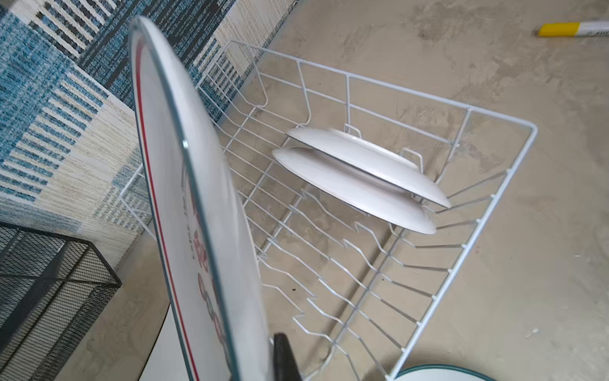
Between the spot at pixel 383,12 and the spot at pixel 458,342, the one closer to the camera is the spot at pixel 458,342.
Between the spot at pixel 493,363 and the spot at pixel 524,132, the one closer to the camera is the spot at pixel 493,363.
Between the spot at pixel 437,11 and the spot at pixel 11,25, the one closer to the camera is the spot at pixel 11,25.
